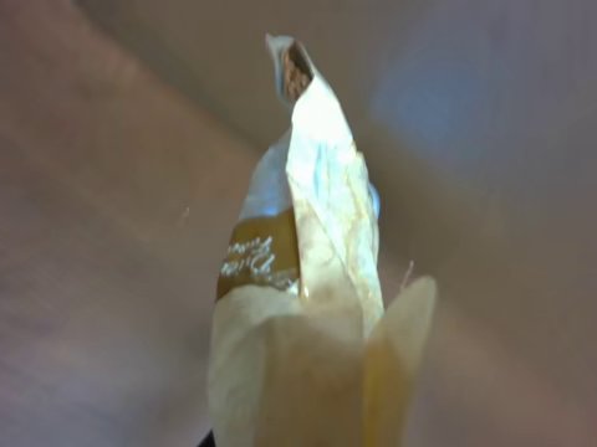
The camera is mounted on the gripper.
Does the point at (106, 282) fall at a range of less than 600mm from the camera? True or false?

true

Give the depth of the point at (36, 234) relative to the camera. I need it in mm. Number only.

325

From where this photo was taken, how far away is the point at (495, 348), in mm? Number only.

398

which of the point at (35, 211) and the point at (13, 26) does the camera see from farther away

point at (13, 26)

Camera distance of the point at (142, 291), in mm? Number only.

327

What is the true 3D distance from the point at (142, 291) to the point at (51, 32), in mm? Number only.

317

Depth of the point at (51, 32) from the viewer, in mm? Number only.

437

